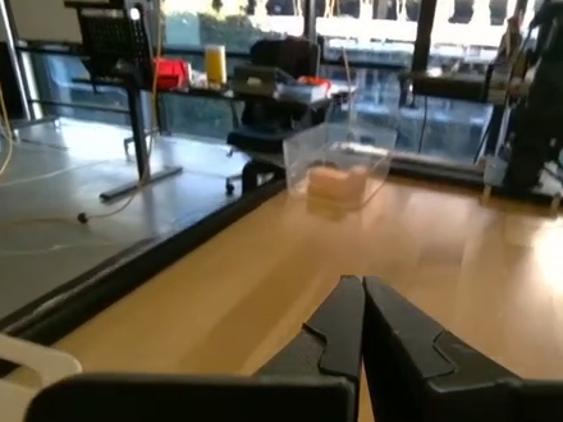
[request] Roughly how much farther back than the spot at pixel 239,264 is the spot at pixel 338,40 in cm? Answer in a sentence.
[reply] Behind the spot at pixel 239,264, at a greater camera distance, sits the spot at pixel 338,40, by 287cm.
[request] How far away does the spot at pixel 39,90 sit from the point where this was shot in cm? Answer in a sentence.
[reply] The camera is separated from the spot at pixel 39,90 by 468cm.
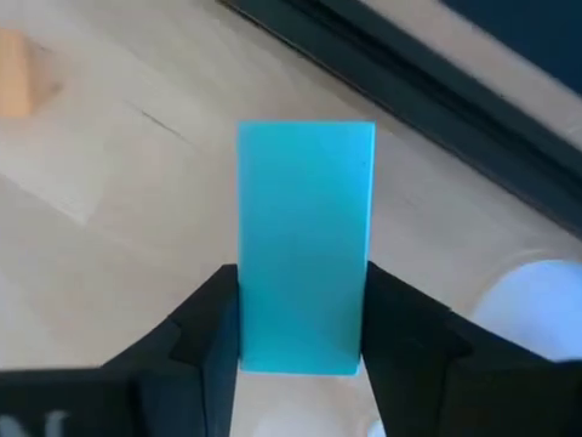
[request] Roughly how much farther back than the spot at pixel 11,101 is the spot at pixel 446,260 in cm? Answer in a sentence.
[reply] Behind the spot at pixel 11,101, at a greater camera distance, sits the spot at pixel 446,260, by 3cm.
[request] How far away does the spot at pixel 175,272 sit from the point where this was shot in cm? Answer in a sentence.
[reply] The camera is separated from the spot at pixel 175,272 by 16cm.
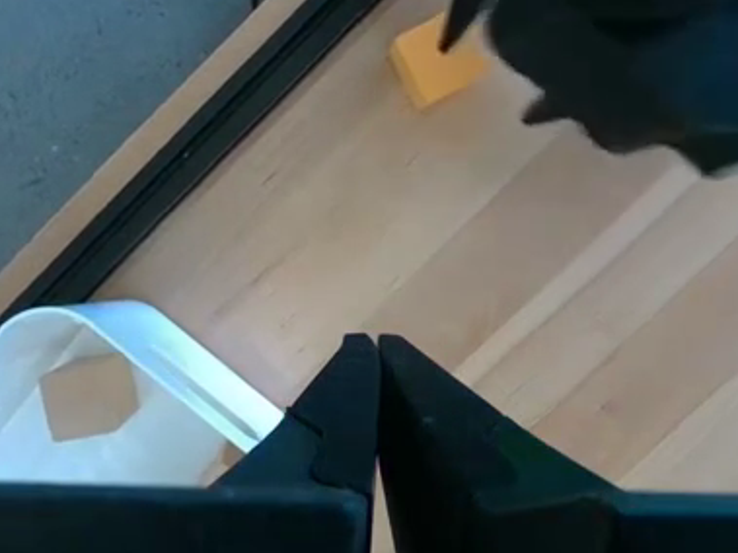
[request] How far away does the spot at pixel 92,6 sit from the point where this was shot in cm? Answer in a sentence.
[reply] The camera is separated from the spot at pixel 92,6 by 106cm.
